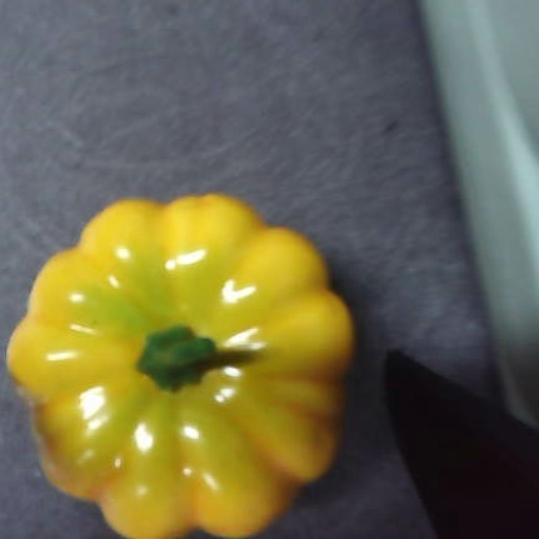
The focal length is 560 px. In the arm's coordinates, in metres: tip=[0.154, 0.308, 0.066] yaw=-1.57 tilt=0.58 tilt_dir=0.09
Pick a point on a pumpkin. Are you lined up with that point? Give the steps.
Pumpkin: pixel (179, 358)
Where the gripper would land: (193, 372)
Gap right in the image ≈ -0.002 m
Gap up in the image ≈ 0.003 m
Image right, in the arm's axes = (cos(yaw), sin(yaw)) = (cos(-1.57), sin(-1.57)) = (0.001, -1.000)
Image up, in the arm's axes = (-sin(yaw), cos(yaw)) = (1.000, 0.001)
Move = gap right × image right + gap up × image up = -0.002 × (0.001, -1.000) + 0.003 × (1.000, 0.001) = (0.003, 0.002) m
Goal = tip + move = (0.154, 0.308) + (0.003, 0.002) = (0.157, 0.310) m
Length of the move = √(0.003² + 0.002²) = 0.004 m
Lined up (within 0.02 m)? 0.004 < 0.02, so yes
